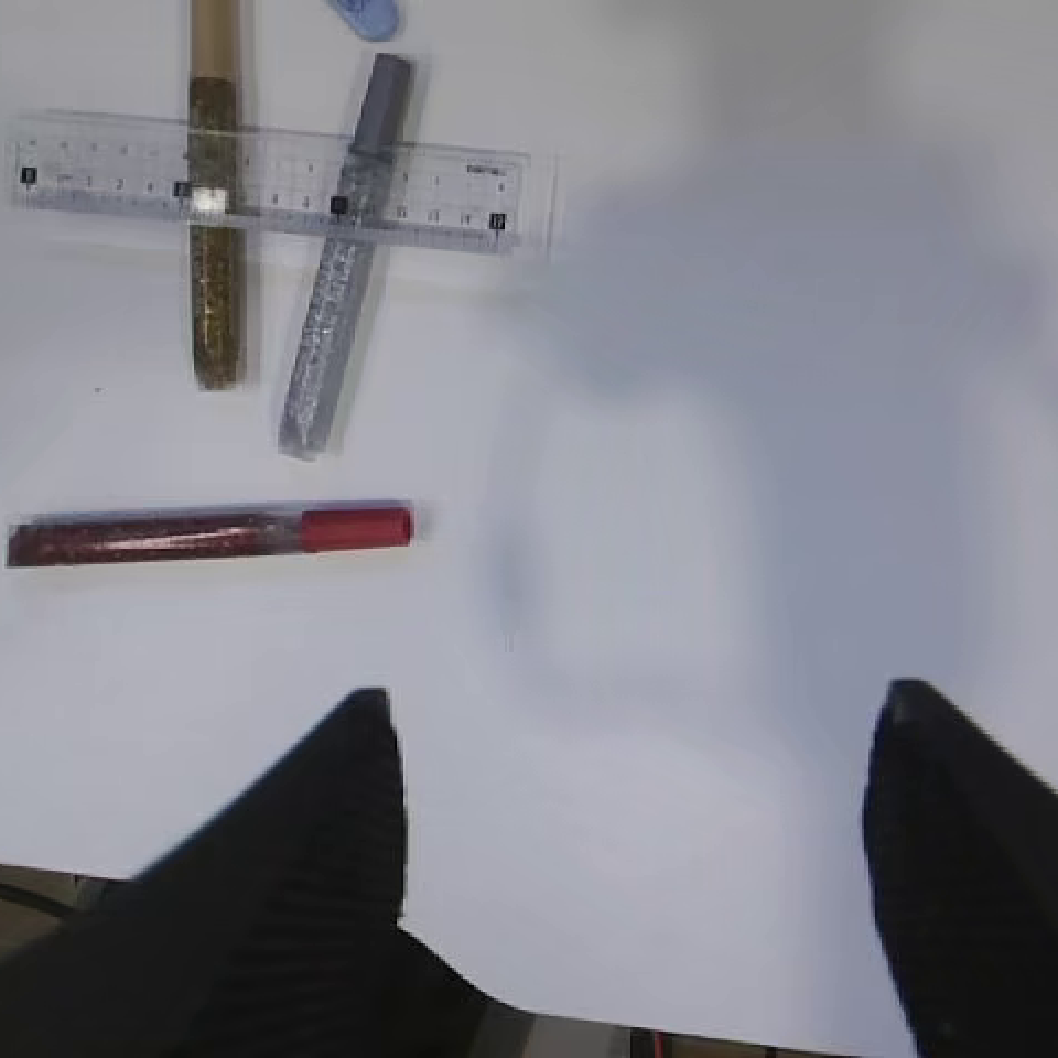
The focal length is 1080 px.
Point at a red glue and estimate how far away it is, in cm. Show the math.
Position in the image: (208, 536)
Opposite edges: (6, 543), (416, 524)
Span in the image = sqrt((416 - 6)^2 + (543 - 524)^2) = 410 px
Actual span ≈ 13.2 cm
Depth = focal length * actual span / span in the image = 1080 * 13.2 / 410 = 34.8 cm
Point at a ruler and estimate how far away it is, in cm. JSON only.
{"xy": [265, 181], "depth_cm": 35.1}
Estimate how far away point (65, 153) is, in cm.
35.8
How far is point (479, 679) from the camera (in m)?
0.355
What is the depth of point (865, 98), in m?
0.345
